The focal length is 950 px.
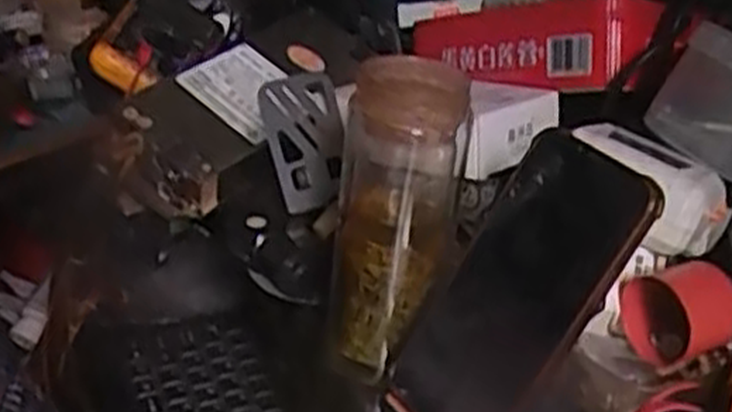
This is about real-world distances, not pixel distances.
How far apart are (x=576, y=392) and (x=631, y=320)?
49mm

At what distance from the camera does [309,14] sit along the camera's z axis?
0.808 meters

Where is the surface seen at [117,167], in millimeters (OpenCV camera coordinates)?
(-183, -29, 706)

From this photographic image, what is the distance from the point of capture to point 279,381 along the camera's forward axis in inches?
27.07

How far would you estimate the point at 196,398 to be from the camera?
67.7 cm

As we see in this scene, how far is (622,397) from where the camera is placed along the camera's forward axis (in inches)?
19.03

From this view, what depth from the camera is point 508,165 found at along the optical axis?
599mm

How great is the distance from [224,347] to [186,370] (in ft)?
0.118

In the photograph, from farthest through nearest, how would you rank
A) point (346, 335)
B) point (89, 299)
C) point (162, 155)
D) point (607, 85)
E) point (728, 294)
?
point (89, 299)
point (162, 155)
point (607, 85)
point (346, 335)
point (728, 294)

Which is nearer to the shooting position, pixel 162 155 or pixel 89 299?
pixel 162 155

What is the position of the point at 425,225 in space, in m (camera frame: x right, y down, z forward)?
(0.033, 0.011, 0.531)

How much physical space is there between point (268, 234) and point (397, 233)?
154 millimetres

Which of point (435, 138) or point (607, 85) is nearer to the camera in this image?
point (435, 138)

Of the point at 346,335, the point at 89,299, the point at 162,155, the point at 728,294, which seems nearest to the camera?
the point at 728,294

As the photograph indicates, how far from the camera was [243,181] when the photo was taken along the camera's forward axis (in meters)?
0.755

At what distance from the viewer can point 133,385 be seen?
68.7 centimetres

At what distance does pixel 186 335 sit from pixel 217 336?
0.025 m

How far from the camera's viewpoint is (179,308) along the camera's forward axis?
80.9cm

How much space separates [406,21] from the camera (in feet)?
2.509

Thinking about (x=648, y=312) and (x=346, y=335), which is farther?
(x=346, y=335)

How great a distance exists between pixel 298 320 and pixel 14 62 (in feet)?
1.073

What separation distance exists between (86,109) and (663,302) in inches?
22.29

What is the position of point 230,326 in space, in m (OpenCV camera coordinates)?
(-0.106, 0.094, 0.743)
